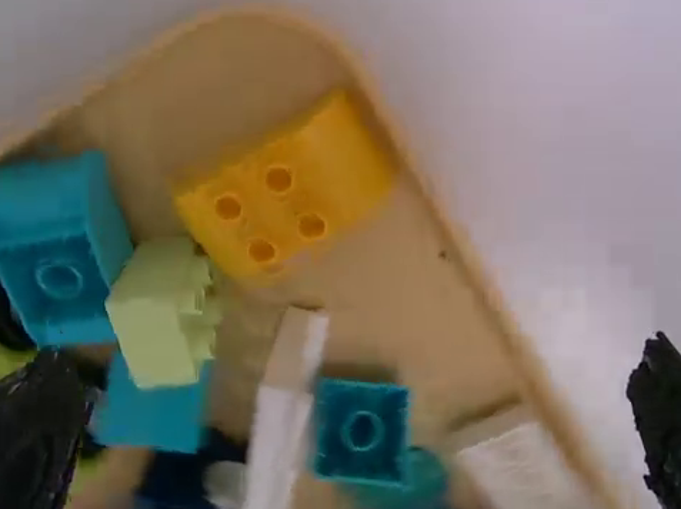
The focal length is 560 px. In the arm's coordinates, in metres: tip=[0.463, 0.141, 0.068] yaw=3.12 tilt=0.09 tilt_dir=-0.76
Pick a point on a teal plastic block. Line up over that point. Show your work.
Teal plastic block: pixel (49, 245)
Going straight down, the gripper lands at: (363, 211)
Error right in the image ≈ -0.090 m
Error up in the image ≈ -0.009 m
Image right, in the arm's axes = (cos(yaw), sin(yaw)) = (cos(3.12), sin(3.12)) = (-1.000, 0.022)
Image up, in the arm's axes = (-sin(yaw), cos(yaw)) = (-0.022, -1.000)
Move = error right × image right + error up × image up = -0.090 × (-1.000, 0.022) + (-0.009) × (-0.022, -1.000) = (0.090, 0.007) m
Target = tip + move = (0.463, 0.141) + (0.090, 0.007) = (0.553, 0.148) m
Length of the move = √(0.090² + 0.007²) = 0.090 m
Lined up already (within 0.02 m)? 0.090 ≥ 0.02, so no
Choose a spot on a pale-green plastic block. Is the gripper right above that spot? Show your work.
Pale-green plastic block: pixel (159, 311)
Going straight down, the gripper lands at: (363, 211)
Error right in the image ≈ -0.057 m
Error up in the image ≈ -0.026 m
Image right, in the arm's axes = (cos(yaw), sin(yaw)) = (cos(3.12), sin(3.12)) = (-1.000, 0.022)
Image up, in the arm's axes = (-sin(yaw), cos(yaw)) = (-0.022, -1.000)
Move = error right × image right + error up × image up = -0.057 × (-1.000, 0.022) + (-0.026) × (-0.022, -1.000) = (0.058, 0.025) m
Target = tip + move = (0.463, 0.141) + (0.058, 0.025) = (0.521, 0.166) m
Length of the move = √(0.058² + 0.025²) = 0.063 m
Lined up (within 0.02 m)? 0.063 ≥ 0.02, so no
